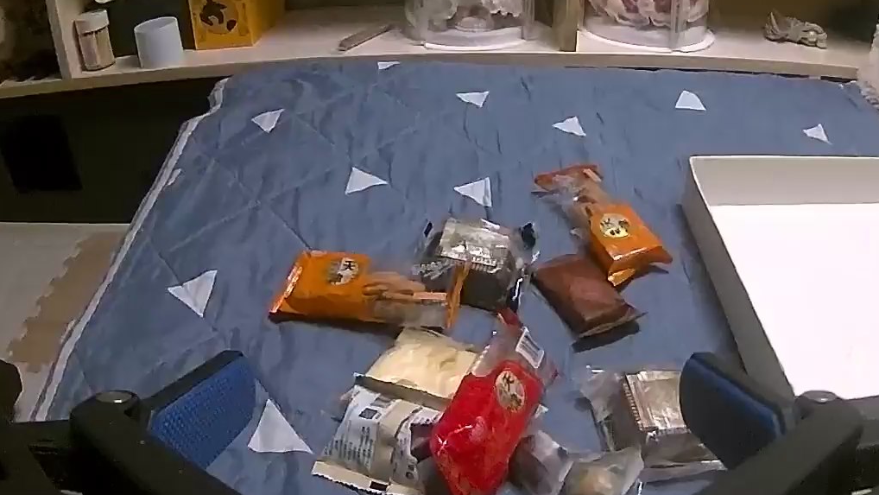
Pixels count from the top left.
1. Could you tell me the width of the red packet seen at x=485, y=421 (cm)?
4.4 cm
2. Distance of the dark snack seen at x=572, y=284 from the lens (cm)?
46.8 cm
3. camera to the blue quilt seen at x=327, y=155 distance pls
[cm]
59.4 cm
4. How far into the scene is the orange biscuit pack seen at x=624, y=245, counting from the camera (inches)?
19.0 in
